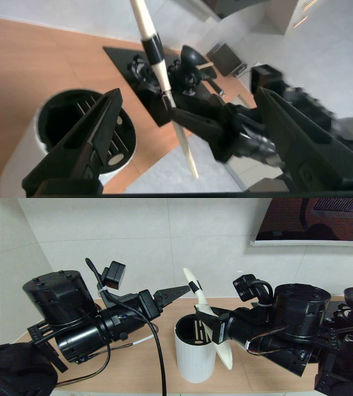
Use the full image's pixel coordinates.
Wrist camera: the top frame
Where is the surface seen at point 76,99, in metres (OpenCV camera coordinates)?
(-0.148, -0.002, 0.264)

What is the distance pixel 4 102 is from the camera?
1.216ft

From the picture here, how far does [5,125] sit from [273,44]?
2.004 meters

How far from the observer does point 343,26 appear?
1501 millimetres

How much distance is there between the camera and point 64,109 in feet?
0.805

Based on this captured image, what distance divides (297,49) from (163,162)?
5.393ft

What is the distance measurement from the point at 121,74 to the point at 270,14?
4.779 feet

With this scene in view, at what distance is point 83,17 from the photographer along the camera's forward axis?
0.668m

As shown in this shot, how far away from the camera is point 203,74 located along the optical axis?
94.4 centimetres

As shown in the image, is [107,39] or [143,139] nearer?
[143,139]

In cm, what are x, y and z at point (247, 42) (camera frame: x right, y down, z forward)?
(73.8, -60.6, 185.3)

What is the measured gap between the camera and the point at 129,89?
2.344 ft

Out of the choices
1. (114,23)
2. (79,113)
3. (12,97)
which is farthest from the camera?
(114,23)

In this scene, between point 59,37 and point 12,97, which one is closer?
point 12,97

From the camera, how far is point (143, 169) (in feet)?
1.713

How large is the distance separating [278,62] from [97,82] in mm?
1745

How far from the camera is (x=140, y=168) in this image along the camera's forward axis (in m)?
0.515

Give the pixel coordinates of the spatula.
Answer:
(157, 61)
